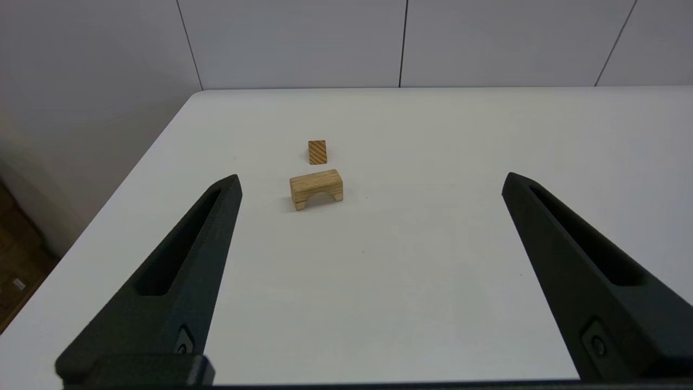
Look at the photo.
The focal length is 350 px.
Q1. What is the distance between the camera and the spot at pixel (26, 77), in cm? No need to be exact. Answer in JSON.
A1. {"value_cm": 69}

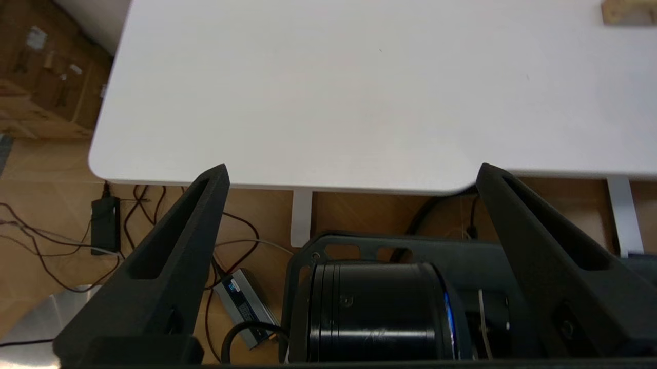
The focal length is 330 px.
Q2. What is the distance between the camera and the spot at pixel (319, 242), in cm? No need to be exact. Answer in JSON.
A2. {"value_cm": 33}

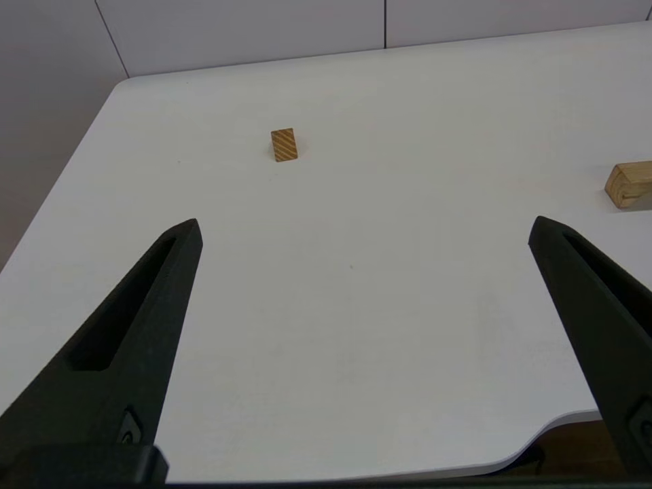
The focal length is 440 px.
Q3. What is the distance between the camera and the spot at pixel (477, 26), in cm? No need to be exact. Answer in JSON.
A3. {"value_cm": 64}

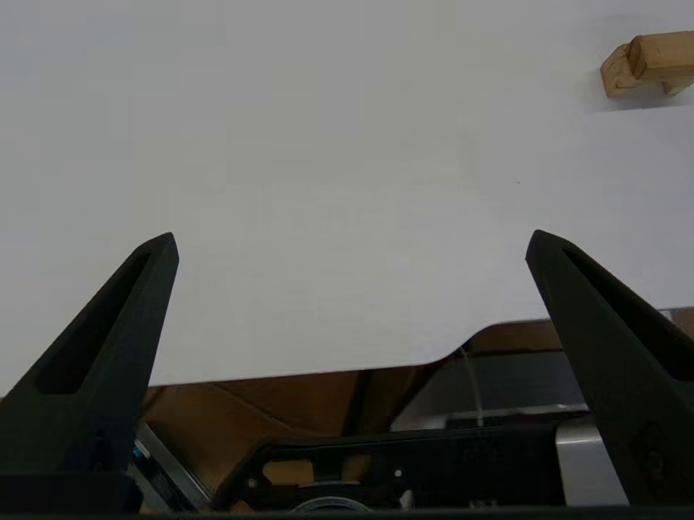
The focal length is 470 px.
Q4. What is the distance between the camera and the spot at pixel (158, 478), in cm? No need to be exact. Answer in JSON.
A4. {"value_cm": 93}

